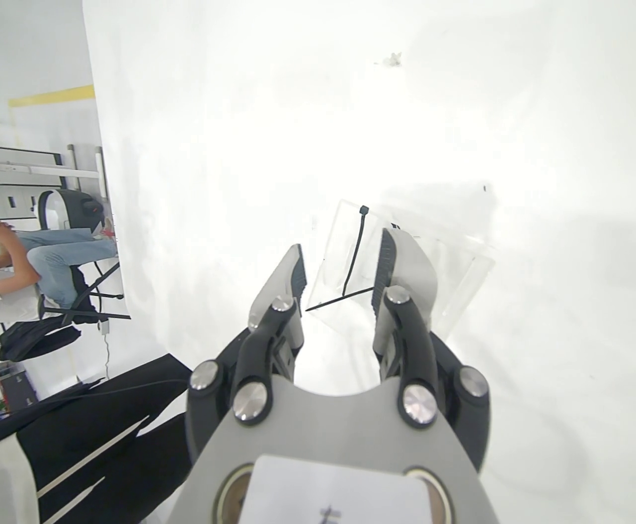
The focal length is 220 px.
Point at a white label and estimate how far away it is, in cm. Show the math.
Location: (288, 490)
Edges: (248, 489), (426, 489)
Apparent size = 426 − 248 = 178 px
Actual size ≈ 3.4 cm
Depth = focal length × actual size ÷ apparent size = 220 × 3.4 ÷ 178 = 4.2 cm
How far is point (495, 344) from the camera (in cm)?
14.6
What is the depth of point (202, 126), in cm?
25.6
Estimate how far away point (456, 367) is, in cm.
6.9
